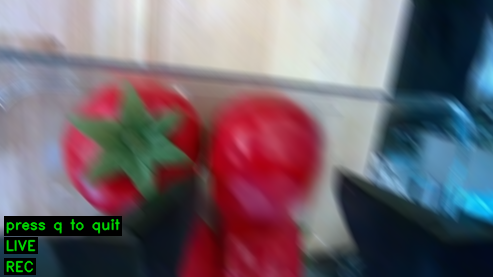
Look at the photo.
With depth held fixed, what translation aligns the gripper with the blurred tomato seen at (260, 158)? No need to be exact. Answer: Correction is 5 millimeters left and 16 millimeters up.
